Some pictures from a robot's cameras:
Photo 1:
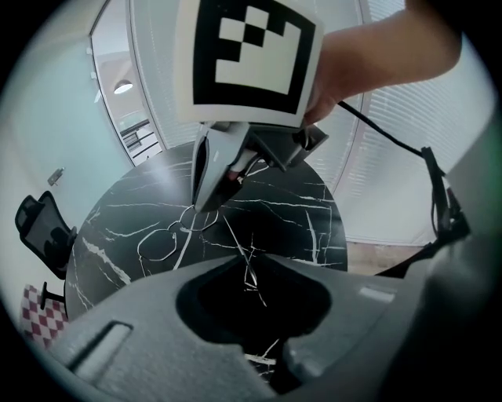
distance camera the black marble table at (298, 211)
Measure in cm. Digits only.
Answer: 16.9
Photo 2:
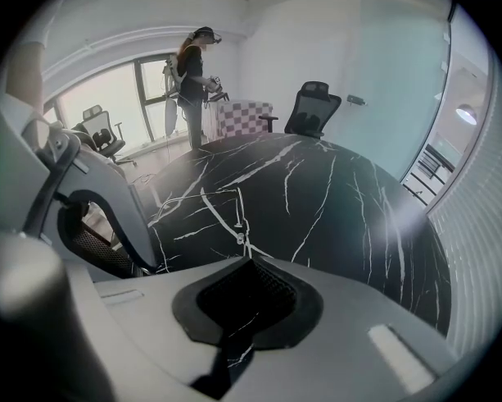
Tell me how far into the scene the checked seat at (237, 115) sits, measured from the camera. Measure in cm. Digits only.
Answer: 107.1
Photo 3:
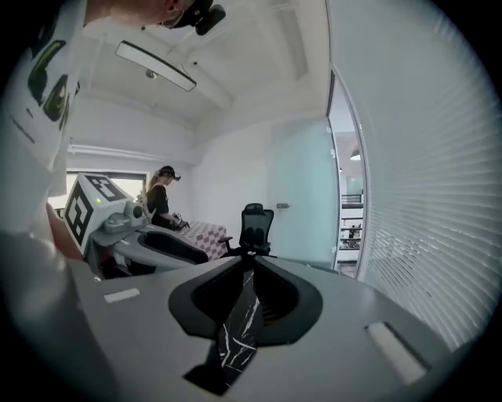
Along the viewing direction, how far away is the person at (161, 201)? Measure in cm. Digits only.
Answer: 117.8
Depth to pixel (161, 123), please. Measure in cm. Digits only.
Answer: 200.7
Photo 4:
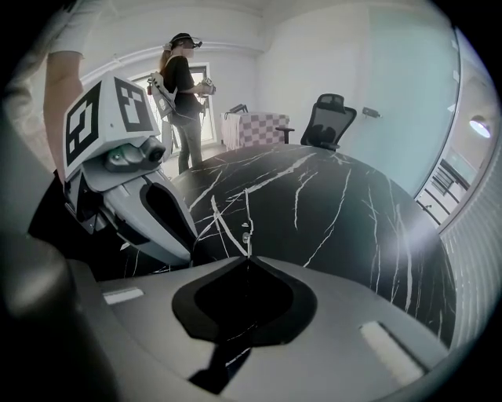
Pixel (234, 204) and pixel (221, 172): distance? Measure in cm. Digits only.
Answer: 12.7
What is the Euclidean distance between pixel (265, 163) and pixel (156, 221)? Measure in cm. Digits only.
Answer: 29.9
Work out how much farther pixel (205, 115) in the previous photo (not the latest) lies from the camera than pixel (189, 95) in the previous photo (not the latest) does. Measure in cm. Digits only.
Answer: 73.7
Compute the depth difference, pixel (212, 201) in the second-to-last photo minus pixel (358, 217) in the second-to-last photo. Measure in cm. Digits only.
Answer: 90.6
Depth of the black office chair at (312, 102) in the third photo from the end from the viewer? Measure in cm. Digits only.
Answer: 98.6
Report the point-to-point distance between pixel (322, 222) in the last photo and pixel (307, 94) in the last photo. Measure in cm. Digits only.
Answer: 201.2
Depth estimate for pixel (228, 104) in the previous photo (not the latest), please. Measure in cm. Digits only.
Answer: 224.2
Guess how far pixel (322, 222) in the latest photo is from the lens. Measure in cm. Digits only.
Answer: 17.6
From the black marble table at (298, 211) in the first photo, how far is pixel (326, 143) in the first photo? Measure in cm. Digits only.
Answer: 42.1
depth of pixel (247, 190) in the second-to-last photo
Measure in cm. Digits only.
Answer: 209.7
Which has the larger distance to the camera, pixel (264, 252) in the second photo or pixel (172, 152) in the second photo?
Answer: pixel (172, 152) in the second photo
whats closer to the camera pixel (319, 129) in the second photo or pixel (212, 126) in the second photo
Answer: pixel (319, 129) in the second photo
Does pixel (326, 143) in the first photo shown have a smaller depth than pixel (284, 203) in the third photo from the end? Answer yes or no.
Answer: no
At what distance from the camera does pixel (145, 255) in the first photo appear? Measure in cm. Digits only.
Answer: 14.3
